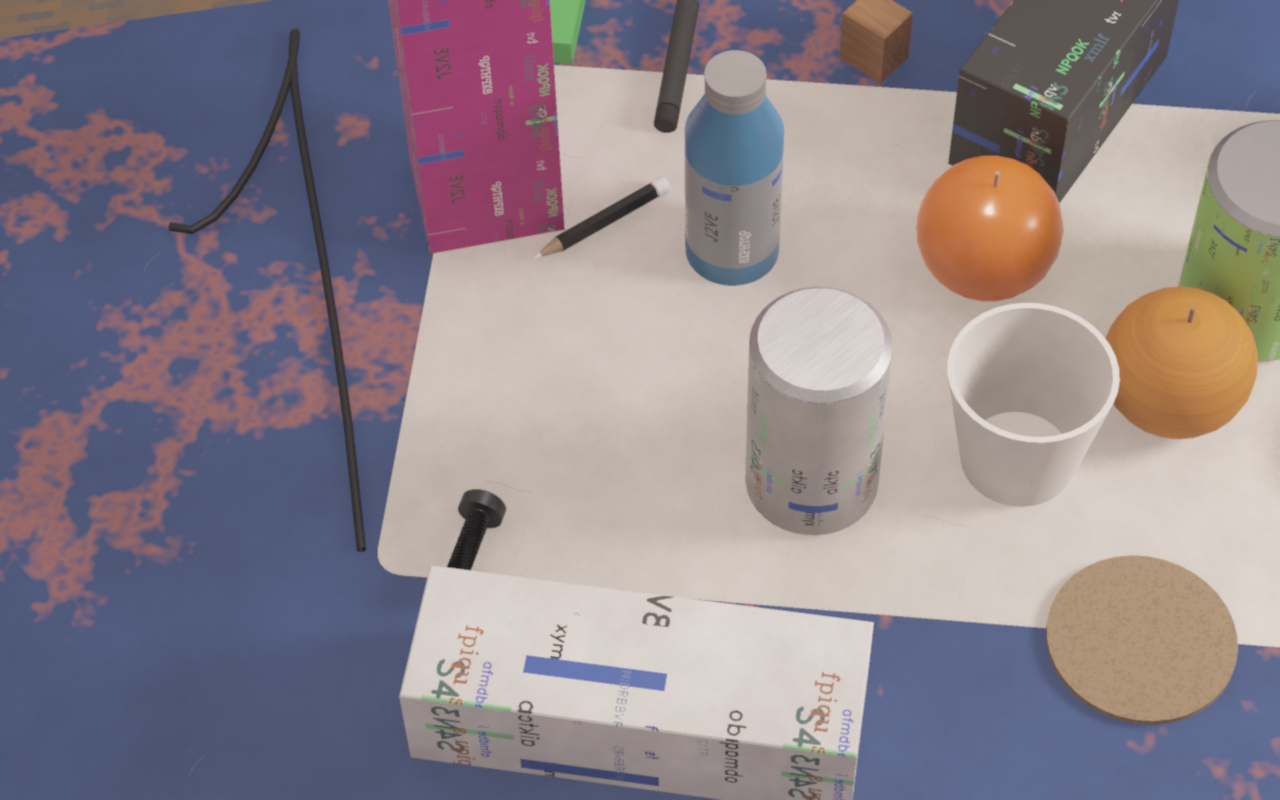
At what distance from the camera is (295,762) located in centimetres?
123.9

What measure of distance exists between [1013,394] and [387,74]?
15.84 inches

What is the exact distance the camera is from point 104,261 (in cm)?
140.9

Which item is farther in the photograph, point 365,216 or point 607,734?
point 365,216

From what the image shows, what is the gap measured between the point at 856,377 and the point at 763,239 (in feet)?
0.587

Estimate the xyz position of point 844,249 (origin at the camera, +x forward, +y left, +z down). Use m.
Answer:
(1.405, -0.108, -0.079)

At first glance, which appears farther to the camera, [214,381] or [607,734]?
[214,381]

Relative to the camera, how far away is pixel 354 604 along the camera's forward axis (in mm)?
1287

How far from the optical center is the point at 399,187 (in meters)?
1.434

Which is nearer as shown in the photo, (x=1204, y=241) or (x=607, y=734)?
(x=607, y=734)

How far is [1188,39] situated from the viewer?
1485 millimetres

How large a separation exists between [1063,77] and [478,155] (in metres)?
0.303

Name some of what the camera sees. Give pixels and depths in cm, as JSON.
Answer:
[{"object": "block", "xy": [875, 37], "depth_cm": 144.4}, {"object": "can", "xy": [816, 409], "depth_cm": 121.0}]

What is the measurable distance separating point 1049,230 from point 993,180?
3.8 centimetres

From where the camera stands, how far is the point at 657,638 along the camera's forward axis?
1.204 metres

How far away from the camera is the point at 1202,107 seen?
4.780 feet

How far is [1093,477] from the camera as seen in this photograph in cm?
132.1

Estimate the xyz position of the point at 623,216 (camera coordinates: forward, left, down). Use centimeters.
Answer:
(141.5, 0.9, -9.8)
